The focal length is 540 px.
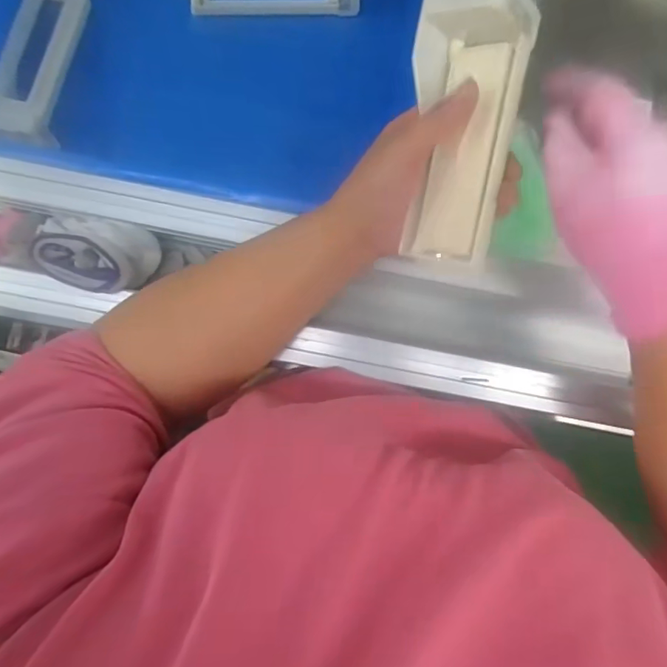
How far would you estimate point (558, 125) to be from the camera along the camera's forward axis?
0.29 meters

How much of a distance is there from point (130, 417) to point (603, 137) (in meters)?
0.28

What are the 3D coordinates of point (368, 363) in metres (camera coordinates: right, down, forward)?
(0.026, 0.021, 0.388)

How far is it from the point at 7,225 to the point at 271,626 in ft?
1.31

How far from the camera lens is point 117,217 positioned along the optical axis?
39.2 cm

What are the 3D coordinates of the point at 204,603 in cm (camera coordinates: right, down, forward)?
(-4.3, 9.0, 19.0)

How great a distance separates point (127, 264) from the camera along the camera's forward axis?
0.39m

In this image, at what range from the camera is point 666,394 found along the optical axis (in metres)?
0.29

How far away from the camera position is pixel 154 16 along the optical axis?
49.3cm

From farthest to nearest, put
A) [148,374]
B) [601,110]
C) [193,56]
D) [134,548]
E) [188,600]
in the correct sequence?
[193,56] > [148,374] > [601,110] > [134,548] > [188,600]

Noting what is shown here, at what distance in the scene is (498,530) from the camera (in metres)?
0.25

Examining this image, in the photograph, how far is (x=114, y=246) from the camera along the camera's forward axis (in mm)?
396

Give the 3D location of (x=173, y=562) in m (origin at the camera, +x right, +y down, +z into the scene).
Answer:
(-0.056, 0.081, 0.202)

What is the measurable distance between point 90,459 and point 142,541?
0.05m

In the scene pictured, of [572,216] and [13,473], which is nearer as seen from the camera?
[13,473]

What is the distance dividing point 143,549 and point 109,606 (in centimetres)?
2.5

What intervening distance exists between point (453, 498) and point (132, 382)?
0.590 feet

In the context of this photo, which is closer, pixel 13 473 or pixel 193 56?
pixel 13 473

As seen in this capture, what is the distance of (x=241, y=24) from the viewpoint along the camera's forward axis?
50.1cm

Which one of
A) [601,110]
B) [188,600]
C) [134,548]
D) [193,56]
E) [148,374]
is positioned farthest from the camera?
[193,56]

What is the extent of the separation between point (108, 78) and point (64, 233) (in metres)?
0.19

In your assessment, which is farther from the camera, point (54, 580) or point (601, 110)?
point (601, 110)

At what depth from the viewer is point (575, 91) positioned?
280mm
